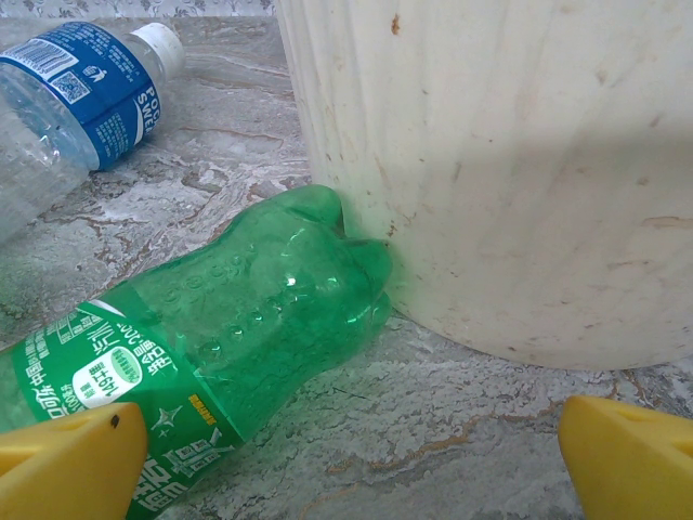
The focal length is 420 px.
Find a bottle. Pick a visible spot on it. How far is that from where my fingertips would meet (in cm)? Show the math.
Where the fingertips would meet: pixel (352, 420), depth ≈ 9.3 cm
Bottle: pixel (208, 340), depth ≈ 10.9 cm
Ahead = object depth - fingertip depth = 10.9 - 9.3 = 1.6 cm
Right of the fingertips ≈ -3.7 cm
Down from the fingertips ≈ -1.5 cm
Straight-line distance = √(ahead² + right² + down²) = √(1.6² + (-3.7)² + (-1.5)²) = 4.3 cm
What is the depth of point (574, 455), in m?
0.09
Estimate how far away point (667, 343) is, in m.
0.14
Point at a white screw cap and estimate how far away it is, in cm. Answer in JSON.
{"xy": [157, 35], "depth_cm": 24.4}
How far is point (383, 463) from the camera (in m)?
0.14
